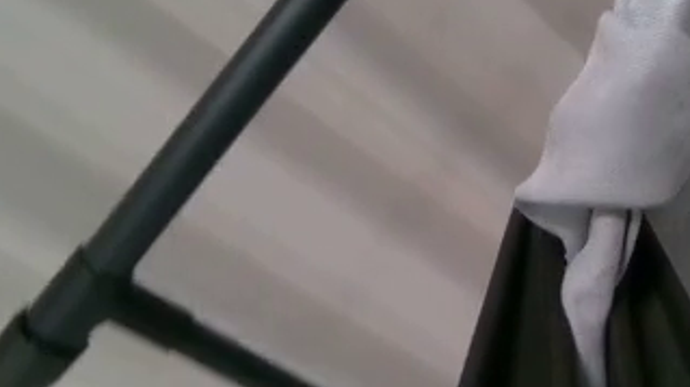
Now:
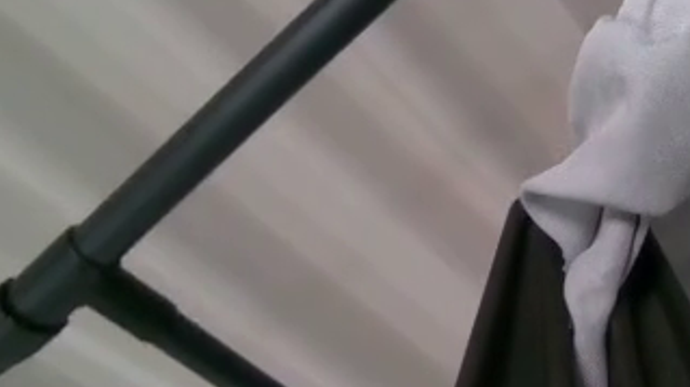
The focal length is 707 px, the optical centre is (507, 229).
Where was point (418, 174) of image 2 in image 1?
[405, 187]
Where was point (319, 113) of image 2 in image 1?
[299, 140]
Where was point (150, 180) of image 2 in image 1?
[153, 186]
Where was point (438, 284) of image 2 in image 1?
[440, 295]
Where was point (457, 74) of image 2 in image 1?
[430, 84]
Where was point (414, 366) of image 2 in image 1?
[427, 381]
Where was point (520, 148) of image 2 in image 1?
[504, 147]
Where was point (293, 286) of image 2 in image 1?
[296, 317]
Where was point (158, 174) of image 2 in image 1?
[161, 178]
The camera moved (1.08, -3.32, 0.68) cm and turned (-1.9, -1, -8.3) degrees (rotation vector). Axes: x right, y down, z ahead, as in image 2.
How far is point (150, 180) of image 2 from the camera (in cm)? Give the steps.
Same point in image 1: (153, 186)
Lens distortion: small
Without the rotation = (153, 186) rotated by (1.9, 1, 8.3) degrees = (178, 113)
Parallax in y = 113 - 180 = -67 px
Pixels from centre = 113 - 229 = -116 px
Depth = (focal length * move down - pixels from centre * move ahead) / parallax = (707 * (-3.32) - (-116) * 0.68) / (-67) = (-2347.24 - (-78.88)) / (-67) = -2268.36 / (-67) = 33.9 cm
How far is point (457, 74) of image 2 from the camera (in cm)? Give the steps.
Same point in image 1: (430, 84)
Lens distortion: small
Without the rotation = (430, 84) rotated by (1.9, 1, 8.3) degrees = (465, 51)
Parallax in y = 51 - 74 = -23 px
Pixels from centre = 51 - 229 = -178 px
Depth = (focal length * move down - pixels from centre * move ahead) / parallax = (707 * (-3.32) - (-178) * 0.68) / (-23) = (-2347.24 - (-121.04)) / (-23) = -2226.2 / (-23) = 96.8 cm
